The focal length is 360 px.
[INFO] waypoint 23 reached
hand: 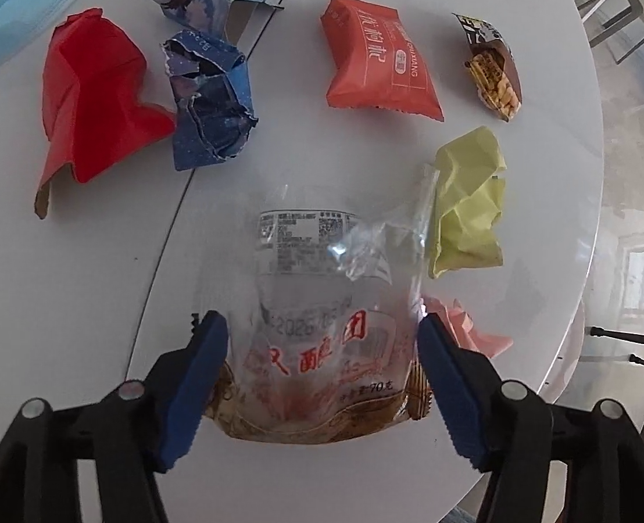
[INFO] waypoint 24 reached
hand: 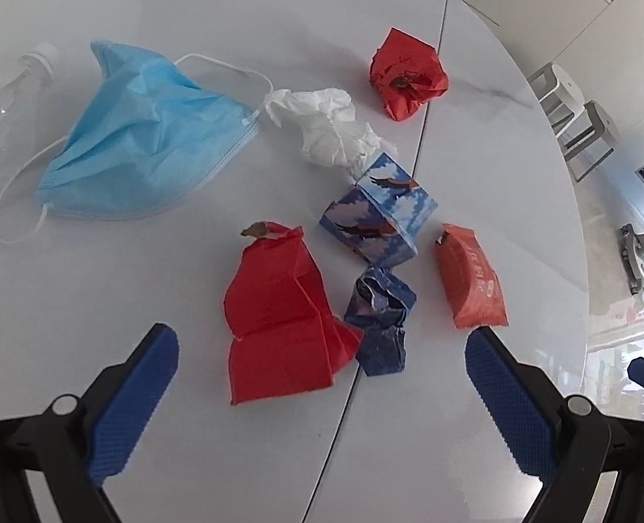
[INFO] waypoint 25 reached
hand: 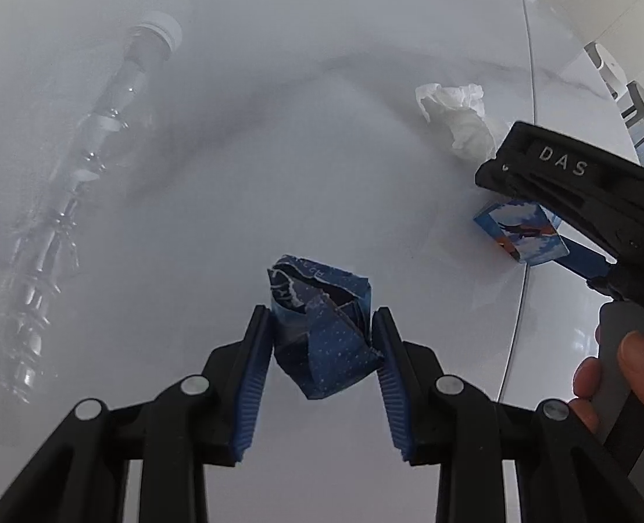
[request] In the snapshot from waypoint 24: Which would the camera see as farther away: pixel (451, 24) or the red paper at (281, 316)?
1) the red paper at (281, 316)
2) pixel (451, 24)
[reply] 2
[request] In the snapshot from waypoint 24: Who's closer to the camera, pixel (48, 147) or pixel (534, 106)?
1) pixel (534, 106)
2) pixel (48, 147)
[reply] 2
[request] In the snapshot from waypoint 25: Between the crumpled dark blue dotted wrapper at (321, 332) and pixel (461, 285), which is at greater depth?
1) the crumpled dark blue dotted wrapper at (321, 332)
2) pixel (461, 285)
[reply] 2
